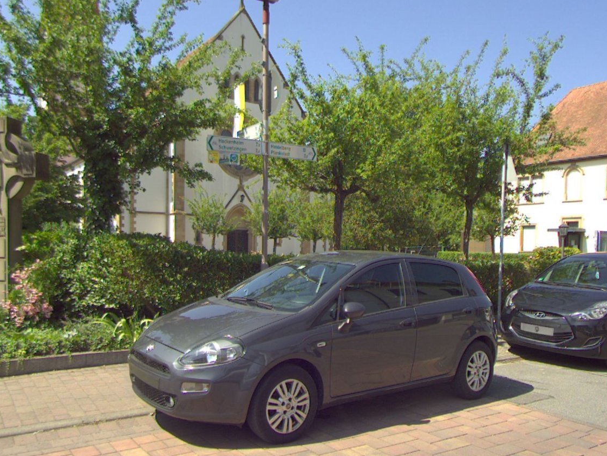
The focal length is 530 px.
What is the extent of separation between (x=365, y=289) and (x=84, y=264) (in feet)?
12.9

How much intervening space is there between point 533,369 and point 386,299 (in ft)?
10.3

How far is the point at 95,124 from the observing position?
743 centimetres

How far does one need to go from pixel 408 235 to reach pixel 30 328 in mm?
16310

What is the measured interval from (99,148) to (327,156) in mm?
3887

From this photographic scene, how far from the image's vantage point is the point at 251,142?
24.3ft

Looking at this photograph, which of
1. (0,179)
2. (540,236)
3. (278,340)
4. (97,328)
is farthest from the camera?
(540,236)

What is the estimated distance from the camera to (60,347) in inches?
237

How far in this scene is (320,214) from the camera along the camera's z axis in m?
23.1

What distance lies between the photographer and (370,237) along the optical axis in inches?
814

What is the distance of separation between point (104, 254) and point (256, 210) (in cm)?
2667

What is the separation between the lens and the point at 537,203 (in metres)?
39.0

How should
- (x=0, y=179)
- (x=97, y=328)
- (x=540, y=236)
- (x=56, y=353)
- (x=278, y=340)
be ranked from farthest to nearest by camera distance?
(x=540, y=236) > (x=0, y=179) > (x=97, y=328) > (x=56, y=353) > (x=278, y=340)

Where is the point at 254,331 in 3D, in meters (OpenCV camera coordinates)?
(-0.38, 0.77, 4.08)

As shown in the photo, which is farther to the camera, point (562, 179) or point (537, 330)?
point (562, 179)

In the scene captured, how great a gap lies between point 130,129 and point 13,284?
102 inches

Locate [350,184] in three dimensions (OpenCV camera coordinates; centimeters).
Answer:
(81, -72, 943)

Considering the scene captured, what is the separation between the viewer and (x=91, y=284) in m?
6.84

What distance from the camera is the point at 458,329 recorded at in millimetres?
5500

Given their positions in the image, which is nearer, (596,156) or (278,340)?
(278,340)

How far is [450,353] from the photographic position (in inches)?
212

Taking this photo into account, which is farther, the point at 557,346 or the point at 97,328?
the point at 557,346

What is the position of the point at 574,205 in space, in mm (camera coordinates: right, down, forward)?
(18293, -1382, 36844)
